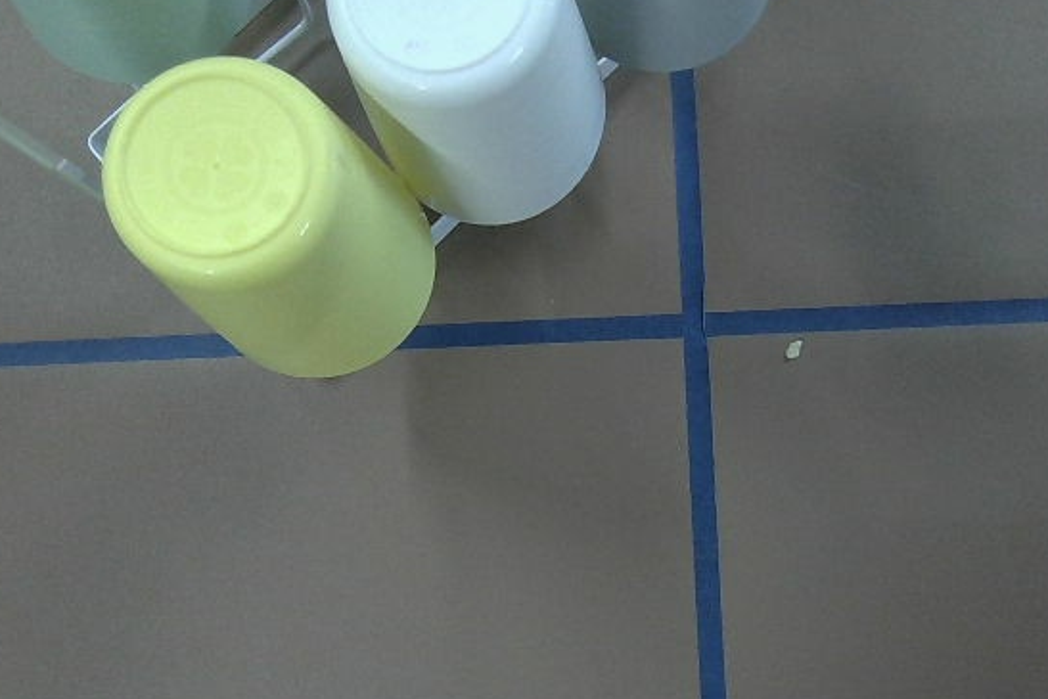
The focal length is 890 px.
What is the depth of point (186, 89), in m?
0.207
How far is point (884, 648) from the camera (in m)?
0.345
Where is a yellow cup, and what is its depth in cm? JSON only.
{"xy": [242, 190], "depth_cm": 20.6}
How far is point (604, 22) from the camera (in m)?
0.274
